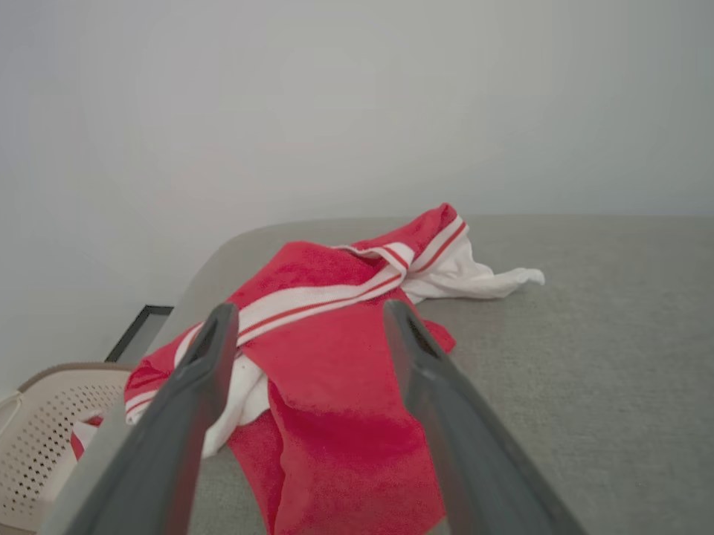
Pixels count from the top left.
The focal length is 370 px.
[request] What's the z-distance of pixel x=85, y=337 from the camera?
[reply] The depth is 0.698 m.
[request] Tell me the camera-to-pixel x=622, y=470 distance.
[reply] Somewhere near 0.205 m.
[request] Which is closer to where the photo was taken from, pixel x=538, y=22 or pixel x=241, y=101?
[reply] Pixel x=538, y=22 is nearer.
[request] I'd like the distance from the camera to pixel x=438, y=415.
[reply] About 0.074 m from the camera.
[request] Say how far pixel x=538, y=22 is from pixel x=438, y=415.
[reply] They're about 0.496 m apart.
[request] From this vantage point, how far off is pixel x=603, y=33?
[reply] Estimated at 0.418 m.
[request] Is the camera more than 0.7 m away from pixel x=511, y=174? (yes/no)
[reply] no
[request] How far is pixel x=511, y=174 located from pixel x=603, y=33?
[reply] Looks like 0.187 m.
